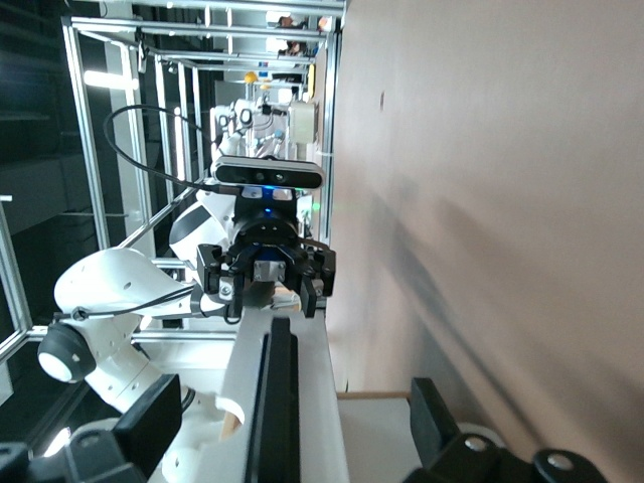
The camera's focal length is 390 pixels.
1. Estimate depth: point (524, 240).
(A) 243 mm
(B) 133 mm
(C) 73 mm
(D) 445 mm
(A)
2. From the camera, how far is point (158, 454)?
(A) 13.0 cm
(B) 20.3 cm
(A)
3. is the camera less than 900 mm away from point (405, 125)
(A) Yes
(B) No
(A)
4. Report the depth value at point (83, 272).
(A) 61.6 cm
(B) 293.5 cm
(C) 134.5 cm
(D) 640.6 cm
(A)
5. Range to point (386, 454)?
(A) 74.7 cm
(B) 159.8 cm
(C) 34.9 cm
(C)
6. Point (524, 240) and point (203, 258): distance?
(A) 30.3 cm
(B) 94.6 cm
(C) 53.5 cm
(A)
